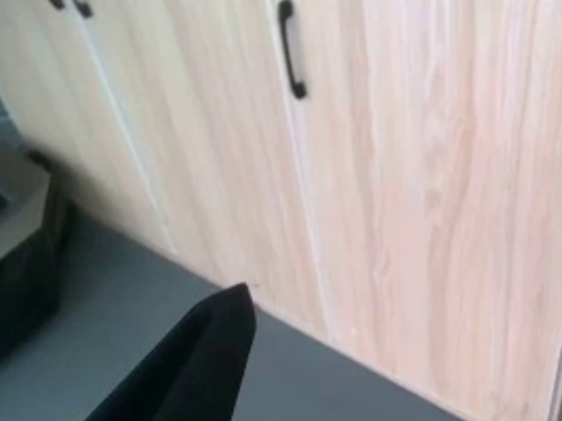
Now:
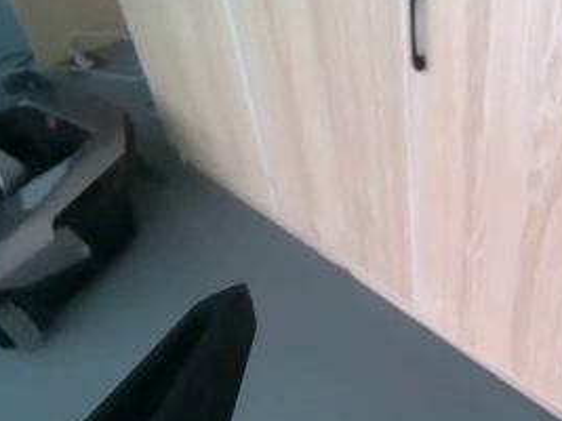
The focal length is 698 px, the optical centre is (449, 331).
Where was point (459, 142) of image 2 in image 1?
[352, 168]
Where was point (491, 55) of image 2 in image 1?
[372, 78]
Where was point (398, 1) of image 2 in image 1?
[268, 27]
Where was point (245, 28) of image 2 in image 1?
[111, 64]
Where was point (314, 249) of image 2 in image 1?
[219, 285]
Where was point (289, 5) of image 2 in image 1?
[155, 37]
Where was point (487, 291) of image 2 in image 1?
[401, 315]
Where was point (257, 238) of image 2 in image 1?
[157, 280]
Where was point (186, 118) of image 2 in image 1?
[63, 161]
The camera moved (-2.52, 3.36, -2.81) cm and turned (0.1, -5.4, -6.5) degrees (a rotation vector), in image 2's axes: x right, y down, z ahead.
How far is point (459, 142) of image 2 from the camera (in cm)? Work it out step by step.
Same point in image 1: (352, 168)
Lens distortion: small
Corrected for the turn = (352, 168) rotated by (-0.1, 5.4, 6.5) degrees = (437, 164)
Shift in x = 437 − 459 = -22 px
Pixels from centre = 437 − 449 = -12 px
Depth = (focal length × move right − pixels from centre × move ahead) / shift = (698 × (-2.52) − (-12) × (-2.81)) / (-22) = (-1758.96 − 33.72) / (-22) = -1792.68 / (-22) = 81.5 cm
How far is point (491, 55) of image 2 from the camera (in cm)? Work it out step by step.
Same point in image 1: (372, 78)
Lens distortion: small
Corrected for the turn = (372, 78) rotated by (-0.1, 5.4, 6.5) degrees = (467, 77)
Shift in x = 467 − 491 = -24 px
Pixels from centre = 467 − 449 = 18 px
Depth = (focal length × move right − pixels from centre × move ahead) / shift = (698 × (-2.52) − 18 × (-2.81)) / (-24) = (-1758.96 − (-50.58)) / (-24) = -1708.38 / (-24) = 71.2 cm
